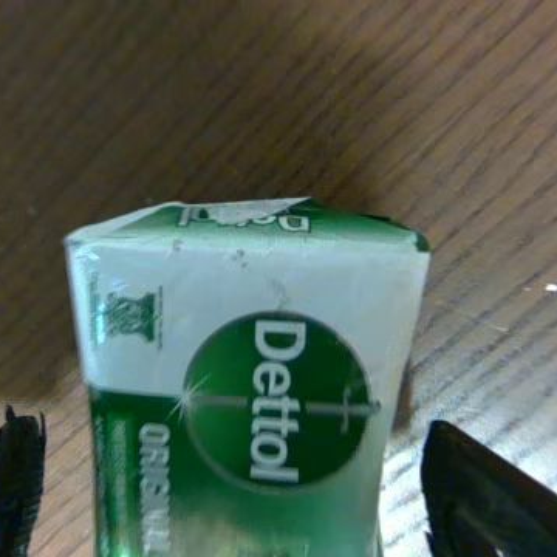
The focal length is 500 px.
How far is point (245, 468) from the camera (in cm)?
7.6
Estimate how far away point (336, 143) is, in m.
0.095
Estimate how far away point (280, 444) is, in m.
0.075
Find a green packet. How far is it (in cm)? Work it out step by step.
Pixel: (248, 299)
Edge pixels: (84, 378), (401, 378)
Span in the image = 401 − 84 = 317 px
Physical span ≈ 4.8 cm
Depth = focal length × physical span ÷ span in the image = 500 × 4.8 ÷ 317 = 7.6 cm
